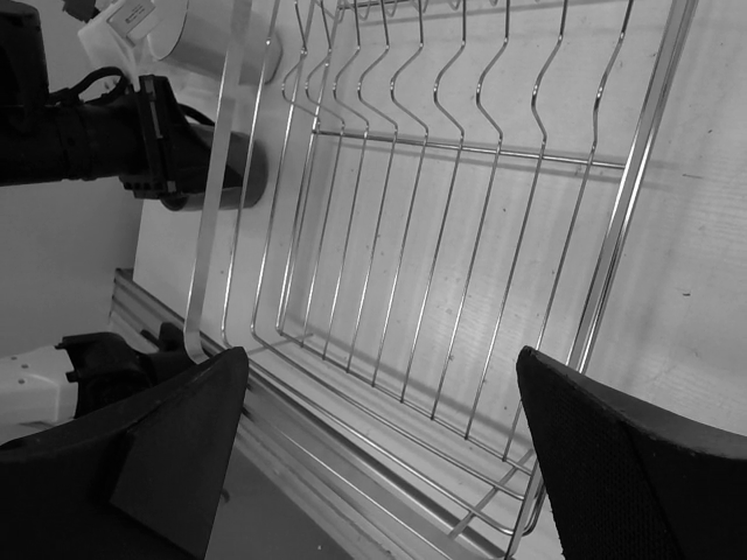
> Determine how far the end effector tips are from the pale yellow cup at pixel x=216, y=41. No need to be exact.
About 40cm.
